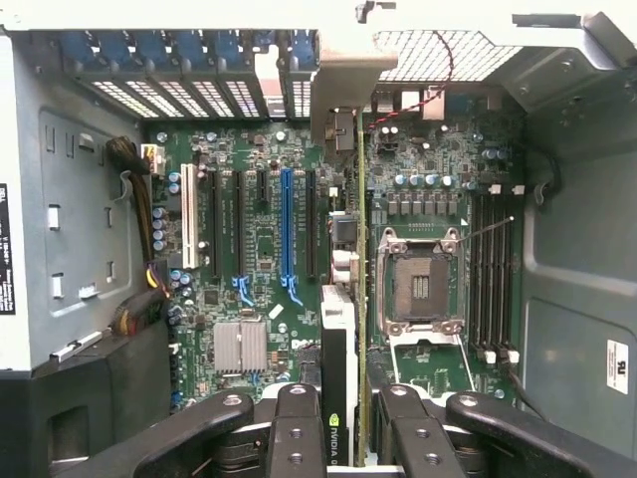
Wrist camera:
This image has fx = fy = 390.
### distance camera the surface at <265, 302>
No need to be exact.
34 cm.

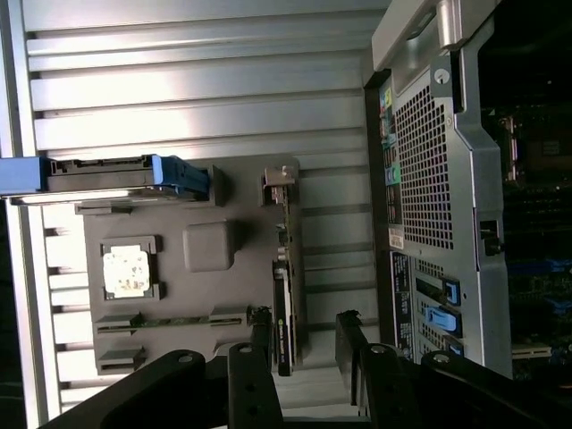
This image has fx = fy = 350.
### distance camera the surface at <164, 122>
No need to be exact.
35 cm.

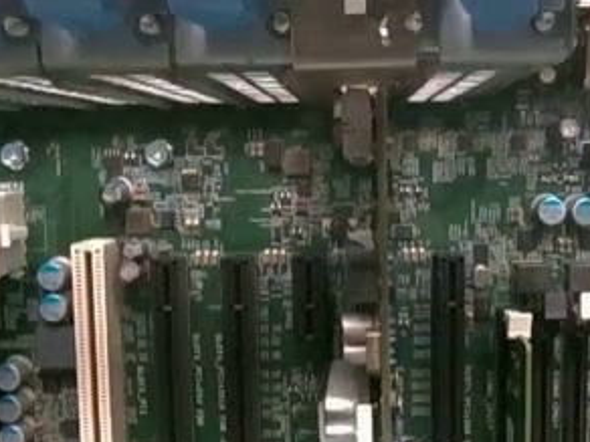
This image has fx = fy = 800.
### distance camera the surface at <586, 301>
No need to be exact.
21 cm.

